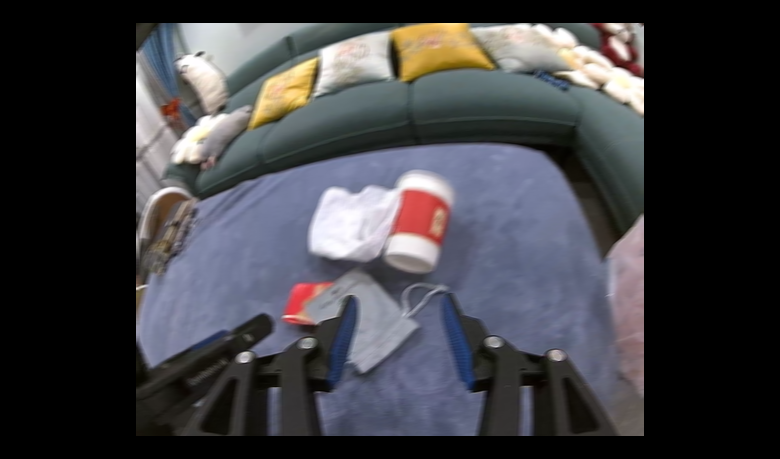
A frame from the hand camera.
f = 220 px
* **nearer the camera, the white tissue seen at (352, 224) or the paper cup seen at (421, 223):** The paper cup.
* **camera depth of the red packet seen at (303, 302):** 8.5 inches.
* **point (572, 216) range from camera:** 8.4 inches.
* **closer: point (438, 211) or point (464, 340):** Point (464, 340).
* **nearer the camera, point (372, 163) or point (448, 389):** Point (448, 389).
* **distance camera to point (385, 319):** 7.5 inches.
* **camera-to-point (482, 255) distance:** 8.6 inches.
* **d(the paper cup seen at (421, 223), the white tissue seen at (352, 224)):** 3.7 inches.
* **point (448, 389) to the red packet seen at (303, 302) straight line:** 6.7 inches.
